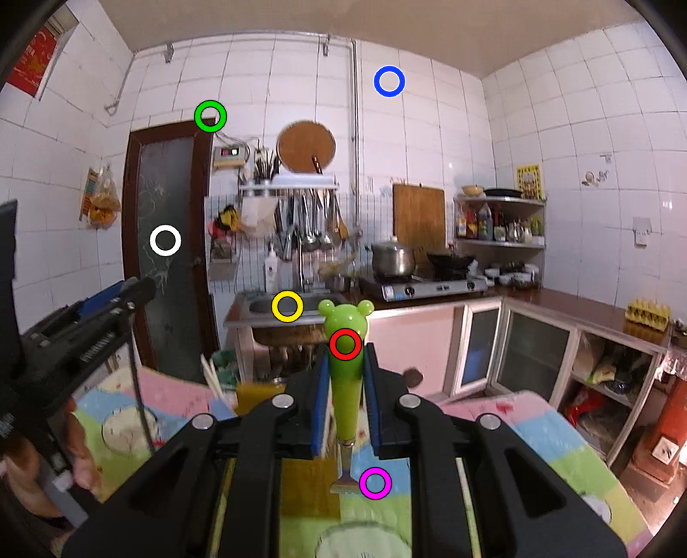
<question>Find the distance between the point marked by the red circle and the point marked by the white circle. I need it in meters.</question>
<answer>1.70</answer>
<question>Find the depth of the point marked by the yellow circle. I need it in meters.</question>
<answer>1.24</answer>
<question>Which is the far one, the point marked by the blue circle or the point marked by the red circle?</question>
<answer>point marked by the blue circle</answer>
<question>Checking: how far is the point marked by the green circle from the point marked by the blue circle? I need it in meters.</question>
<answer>1.30</answer>
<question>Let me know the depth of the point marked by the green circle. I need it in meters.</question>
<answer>1.28</answer>
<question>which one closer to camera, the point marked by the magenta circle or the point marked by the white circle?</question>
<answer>point marked by the magenta circle</answer>
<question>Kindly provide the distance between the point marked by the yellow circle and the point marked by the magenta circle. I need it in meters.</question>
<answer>1.01</answer>
